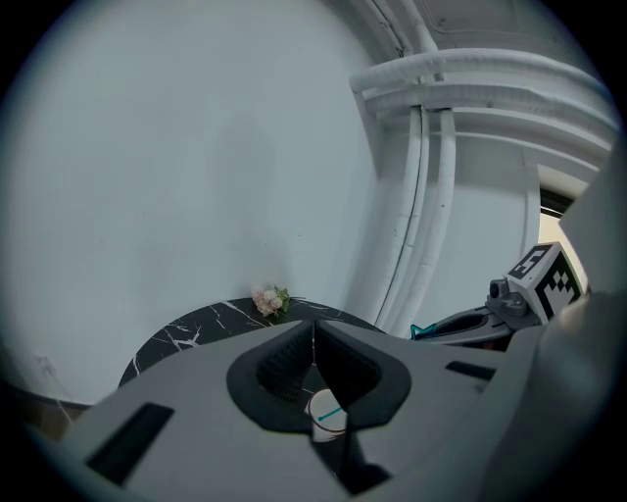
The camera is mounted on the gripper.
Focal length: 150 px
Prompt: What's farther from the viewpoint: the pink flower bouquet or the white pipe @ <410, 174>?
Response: The white pipe is further away.

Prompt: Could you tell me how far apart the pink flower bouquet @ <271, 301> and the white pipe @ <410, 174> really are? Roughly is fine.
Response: Looks like 98 centimetres.

